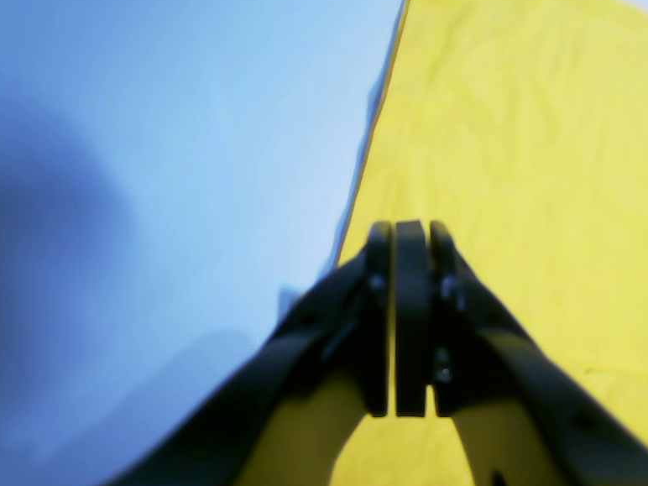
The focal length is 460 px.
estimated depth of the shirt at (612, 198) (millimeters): 249
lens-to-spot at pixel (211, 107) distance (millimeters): 243
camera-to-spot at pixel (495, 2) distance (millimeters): 267
